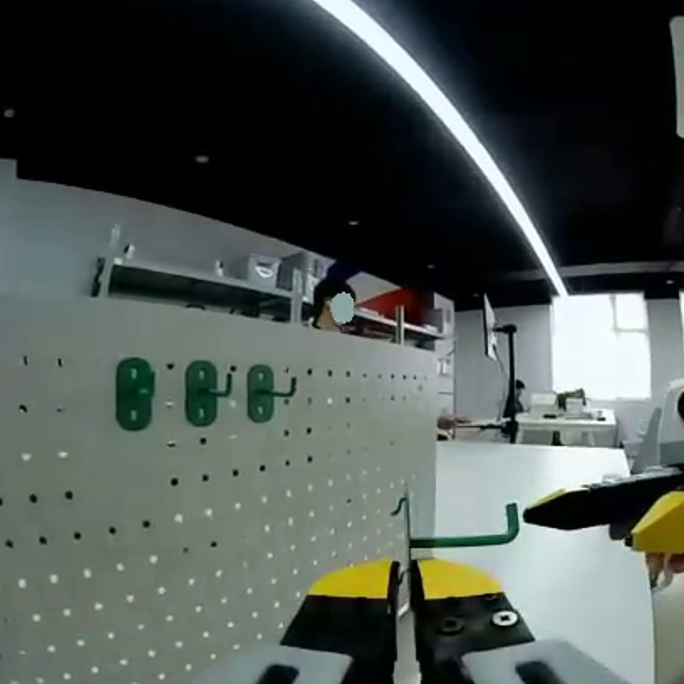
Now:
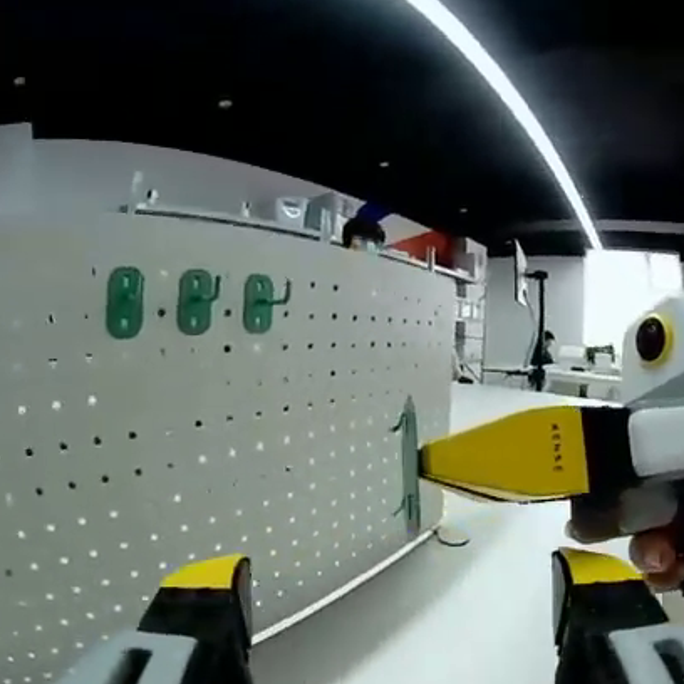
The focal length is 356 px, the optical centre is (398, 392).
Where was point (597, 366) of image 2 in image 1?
[569, 411]
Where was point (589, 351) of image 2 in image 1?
[560, 397]
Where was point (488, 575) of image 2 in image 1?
hidden
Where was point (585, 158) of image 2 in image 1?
[549, 208]
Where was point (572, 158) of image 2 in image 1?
[536, 209]
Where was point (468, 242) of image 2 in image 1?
[436, 297]
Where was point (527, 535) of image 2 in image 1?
[517, 588]
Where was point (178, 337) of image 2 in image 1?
[186, 428]
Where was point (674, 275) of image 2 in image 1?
[639, 313]
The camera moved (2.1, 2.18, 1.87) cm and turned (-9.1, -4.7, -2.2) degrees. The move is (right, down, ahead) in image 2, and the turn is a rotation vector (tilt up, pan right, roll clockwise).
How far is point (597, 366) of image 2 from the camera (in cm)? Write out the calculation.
Match in image 1: (569, 411)
Lens distortion: too large to triangulate
Estimated depth ≈ 346.2 cm
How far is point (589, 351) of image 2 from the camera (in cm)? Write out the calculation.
Match in image 1: (560, 397)
Lens distortion: too large to triangulate
Estimated depth ≈ 357.7 cm
